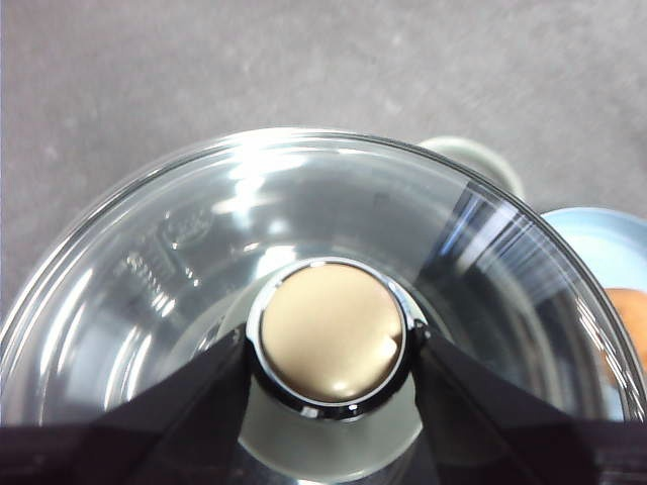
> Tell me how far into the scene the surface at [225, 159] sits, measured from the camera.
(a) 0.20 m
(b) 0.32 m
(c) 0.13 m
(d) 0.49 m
a
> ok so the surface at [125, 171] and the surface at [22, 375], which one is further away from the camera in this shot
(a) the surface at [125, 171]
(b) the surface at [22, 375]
a
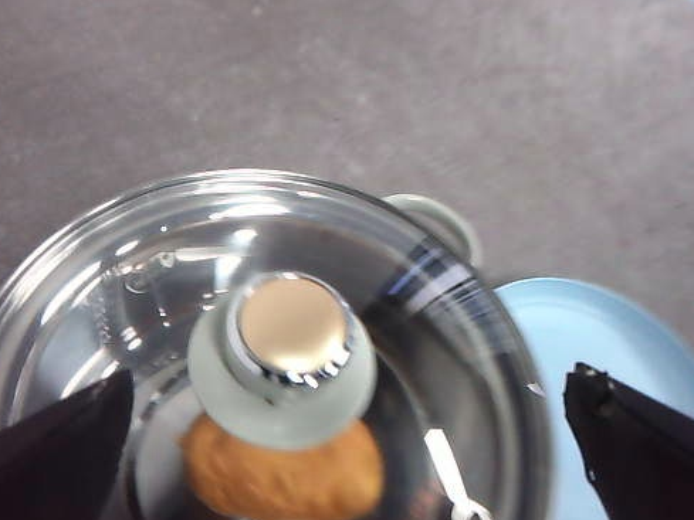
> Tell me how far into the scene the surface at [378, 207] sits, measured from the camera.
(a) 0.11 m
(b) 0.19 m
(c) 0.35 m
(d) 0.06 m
c
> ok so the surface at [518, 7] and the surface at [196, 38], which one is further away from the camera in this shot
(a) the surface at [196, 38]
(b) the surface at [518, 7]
b
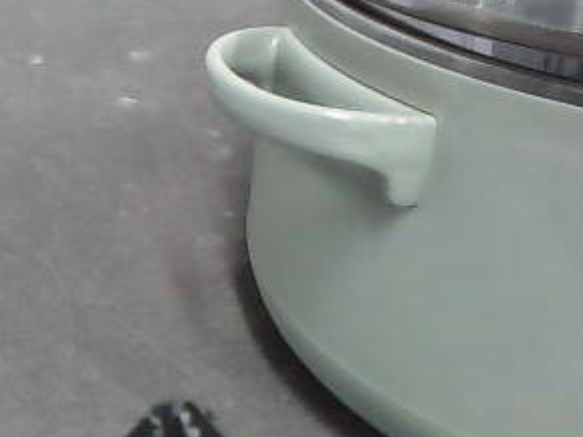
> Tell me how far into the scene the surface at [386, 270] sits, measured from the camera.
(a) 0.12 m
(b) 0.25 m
b
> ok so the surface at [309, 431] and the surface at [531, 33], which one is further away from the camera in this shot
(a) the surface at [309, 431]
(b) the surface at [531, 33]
a
